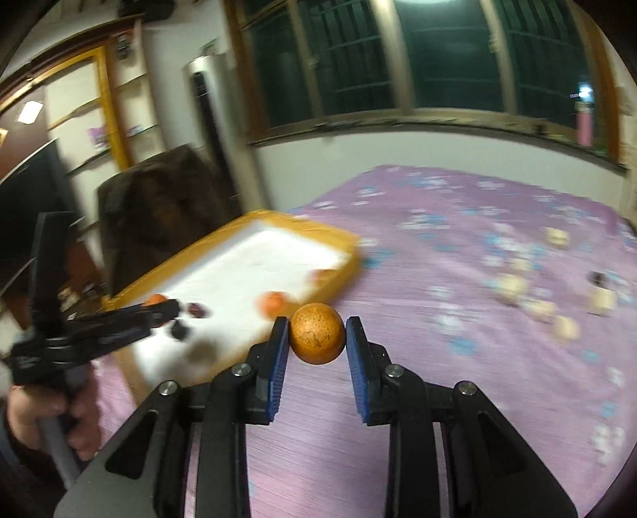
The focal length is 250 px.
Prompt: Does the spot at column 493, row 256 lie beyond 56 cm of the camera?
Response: no

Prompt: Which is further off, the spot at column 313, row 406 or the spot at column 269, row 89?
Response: spot at column 269, row 89

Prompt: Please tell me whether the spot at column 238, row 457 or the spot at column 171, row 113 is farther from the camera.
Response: spot at column 171, row 113

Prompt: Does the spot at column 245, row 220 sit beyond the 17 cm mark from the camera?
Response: yes

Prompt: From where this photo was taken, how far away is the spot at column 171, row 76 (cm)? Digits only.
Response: 128.7

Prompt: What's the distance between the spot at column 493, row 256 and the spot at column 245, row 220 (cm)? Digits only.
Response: 40.9

